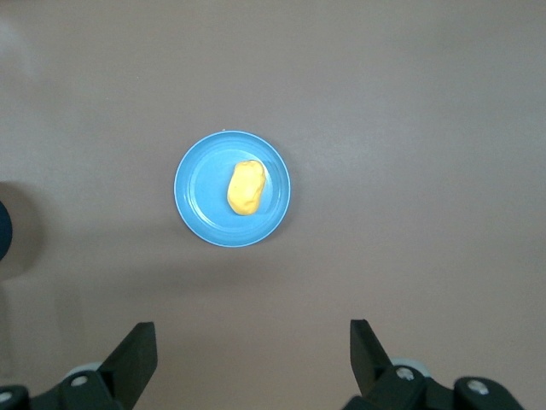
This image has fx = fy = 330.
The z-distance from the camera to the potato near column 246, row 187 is 54.9 cm.
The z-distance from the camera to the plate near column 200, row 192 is 57.8 cm.
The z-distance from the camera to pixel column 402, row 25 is 56.3 cm.
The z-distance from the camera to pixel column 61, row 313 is 60.1 cm.
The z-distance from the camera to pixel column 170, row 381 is 60.7 cm.
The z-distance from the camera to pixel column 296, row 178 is 58.5 cm.
